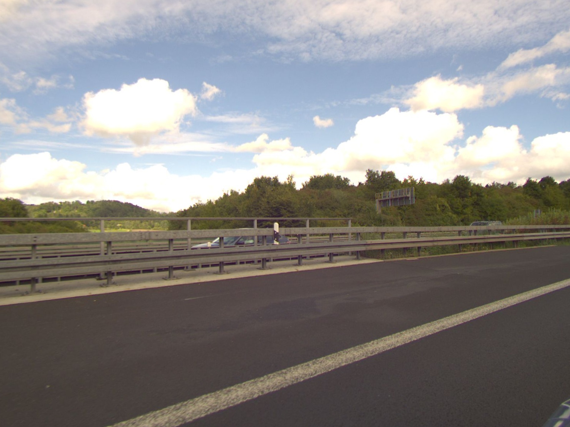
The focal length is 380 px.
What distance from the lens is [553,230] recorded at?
71.4 feet

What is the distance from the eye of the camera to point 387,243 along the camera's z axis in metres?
13.2

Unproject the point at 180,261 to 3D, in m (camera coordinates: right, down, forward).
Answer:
(-2.27, 0.99, 8.16)

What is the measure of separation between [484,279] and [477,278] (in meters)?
0.20

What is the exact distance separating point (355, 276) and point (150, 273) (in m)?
4.91

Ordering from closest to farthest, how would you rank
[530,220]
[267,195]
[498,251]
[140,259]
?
[140,259] < [498,251] < [530,220] < [267,195]

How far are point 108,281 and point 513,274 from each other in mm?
9679

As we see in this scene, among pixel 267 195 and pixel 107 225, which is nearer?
pixel 107 225

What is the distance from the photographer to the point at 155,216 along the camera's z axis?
918cm

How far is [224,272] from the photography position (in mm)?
9202

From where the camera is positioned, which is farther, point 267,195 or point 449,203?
point 449,203

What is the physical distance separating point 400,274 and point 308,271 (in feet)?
7.55

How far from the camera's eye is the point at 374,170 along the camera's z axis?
80.8 meters

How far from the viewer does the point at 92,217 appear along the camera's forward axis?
8.26 meters

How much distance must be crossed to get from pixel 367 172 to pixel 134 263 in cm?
7558

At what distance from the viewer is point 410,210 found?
76654 mm

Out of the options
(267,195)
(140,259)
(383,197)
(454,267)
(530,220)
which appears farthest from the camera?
(383,197)

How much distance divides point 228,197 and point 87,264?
6977cm

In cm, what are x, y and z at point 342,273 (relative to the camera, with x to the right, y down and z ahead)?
(145, 145, 974)

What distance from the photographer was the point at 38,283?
22.2 ft

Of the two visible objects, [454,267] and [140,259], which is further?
[454,267]

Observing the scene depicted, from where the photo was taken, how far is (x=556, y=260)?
13281 millimetres

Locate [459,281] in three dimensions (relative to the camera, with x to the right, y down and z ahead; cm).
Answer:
(388, 147, 879)
